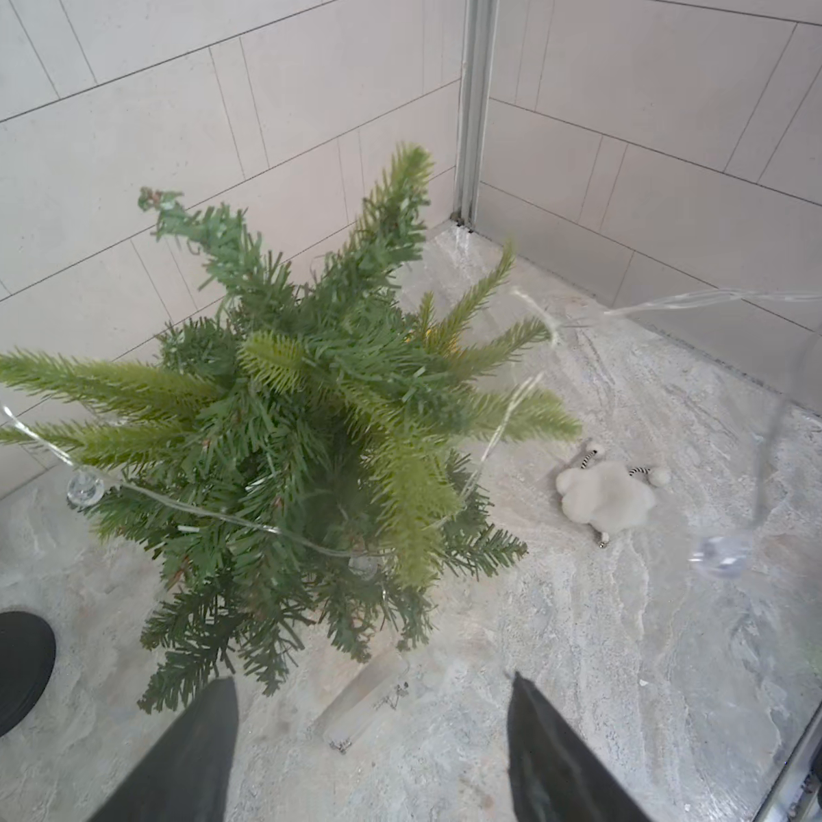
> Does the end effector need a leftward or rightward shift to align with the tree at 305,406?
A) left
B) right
A
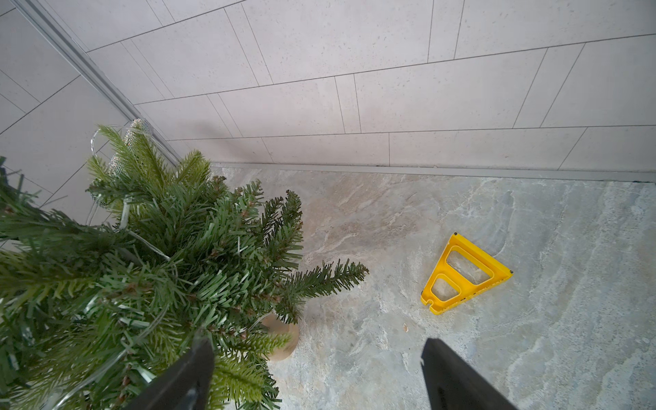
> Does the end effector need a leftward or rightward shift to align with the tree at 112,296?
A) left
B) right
A
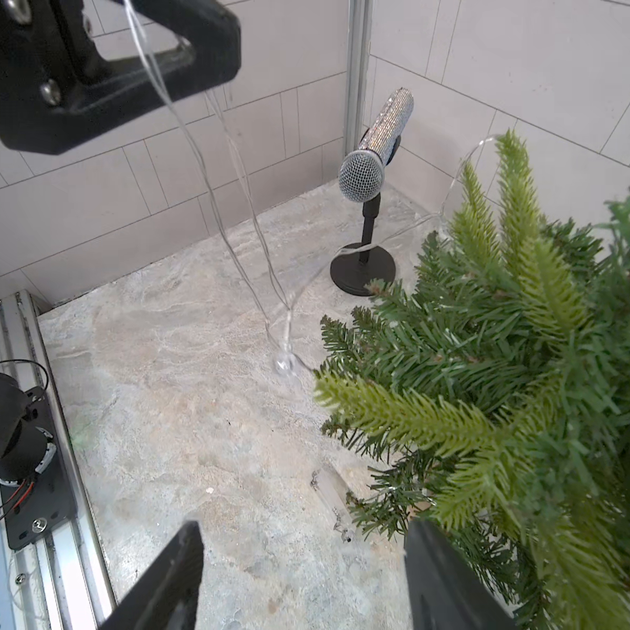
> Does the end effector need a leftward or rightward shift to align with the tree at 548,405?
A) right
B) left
A
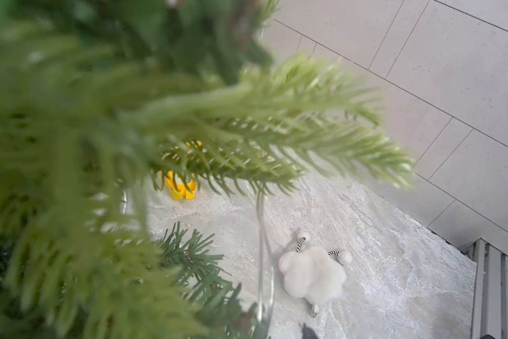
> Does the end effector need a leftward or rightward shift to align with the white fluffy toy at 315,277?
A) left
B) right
B
